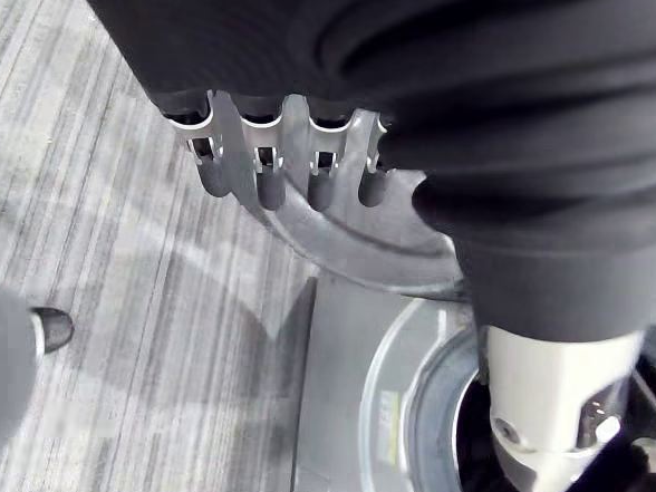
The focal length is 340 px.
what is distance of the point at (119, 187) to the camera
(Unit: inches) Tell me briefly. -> The z-distance from the camera to the point at (119, 187) is 22.2 in.
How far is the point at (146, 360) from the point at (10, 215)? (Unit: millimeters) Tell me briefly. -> The Euclidean distance from the point at (146, 360) to the point at (10, 215) measures 283 mm.
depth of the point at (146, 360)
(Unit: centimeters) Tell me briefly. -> The distance between the lens and the point at (146, 360) is 54.4 cm.
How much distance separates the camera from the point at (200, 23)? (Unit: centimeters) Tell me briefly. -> The distance from the camera to the point at (200, 23) is 6.7 cm.
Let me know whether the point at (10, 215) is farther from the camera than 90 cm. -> nope
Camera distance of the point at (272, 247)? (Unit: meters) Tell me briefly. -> Relative to the camera, the point at (272, 247) sits at a depth of 0.686 m.
